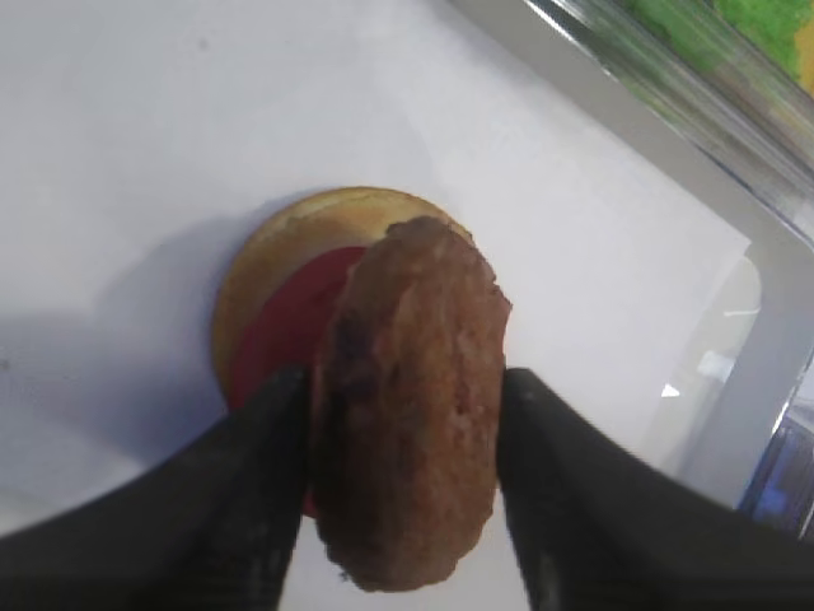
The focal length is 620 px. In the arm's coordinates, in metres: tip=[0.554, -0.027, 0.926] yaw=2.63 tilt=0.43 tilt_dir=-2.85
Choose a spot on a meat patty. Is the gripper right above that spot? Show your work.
Meat patty: at (407, 451)
Going straight down, the gripper lands at: (408, 413)
Offset right in the picture ~ -0.006 m
Offset up in the picture ~ -0.001 m
Picture right, in the arm's axes = (cos(yaw), sin(yaw)) = (cos(2.63), sin(2.63)) = (-0.872, 0.490)
Picture up, in the arm's axes = (-sin(yaw), cos(yaw)) = (-0.490, -0.872)
Move = offset right * picture right + offset up * picture up = -0.006 * (-0.872, 0.490) + (-0.001) * (-0.490, -0.872) = (0.006, -0.002) m
Goal = tip + move = (0.554, -0.027) + (0.006, -0.002) = (0.560, -0.029) m
Length of the move = sqrt(0.006**2 + (-0.002)**2) = 0.006 m
Lined up (within 0.02 m)? 0.006 < 0.02, so yes
